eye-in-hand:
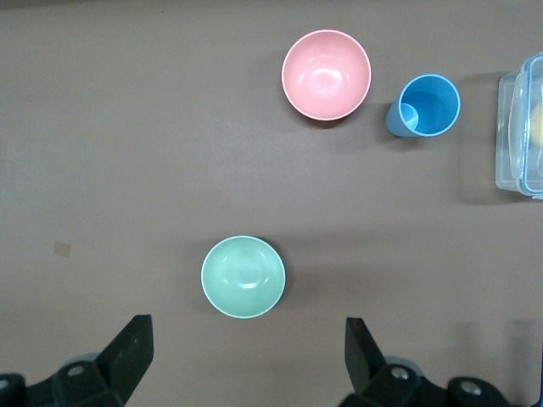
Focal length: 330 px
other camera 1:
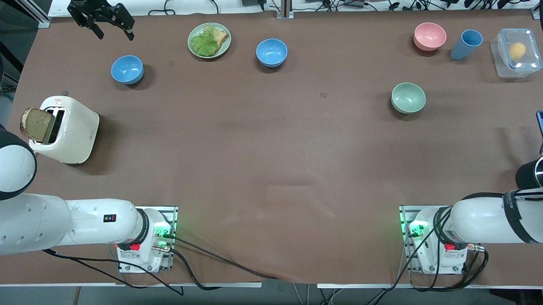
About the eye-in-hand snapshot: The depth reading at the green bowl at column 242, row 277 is 23 inches.
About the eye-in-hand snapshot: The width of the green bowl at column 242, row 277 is 5 inches.
